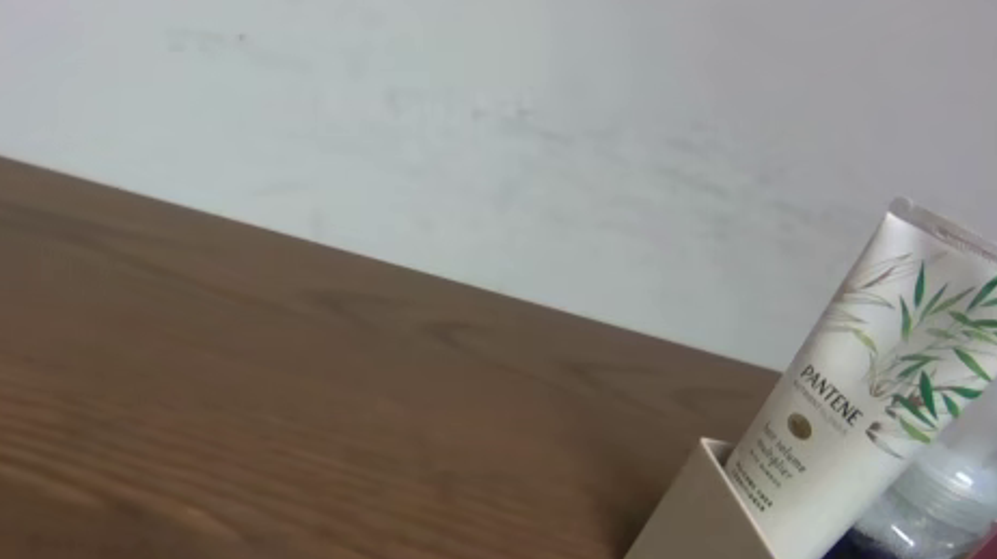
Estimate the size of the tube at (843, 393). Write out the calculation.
Physical size: about 12.2 cm
Opposite edges: (741, 496), (991, 246)
Size in the image = sqrt((991 - 741)^2 + (496 - 246)^2) = 354 px
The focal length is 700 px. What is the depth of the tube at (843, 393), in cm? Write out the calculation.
Distance = focal length * physical size / size in the image = 700 * 12.2 / 354 = 24.1 cm
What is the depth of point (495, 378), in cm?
49.7
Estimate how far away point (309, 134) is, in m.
0.56
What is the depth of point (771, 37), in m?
0.50
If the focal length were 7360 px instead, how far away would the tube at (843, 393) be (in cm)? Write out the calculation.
Distance = focal length * physical size / size in the image = 7360 * 12.2 / 354 = 253.6 cm
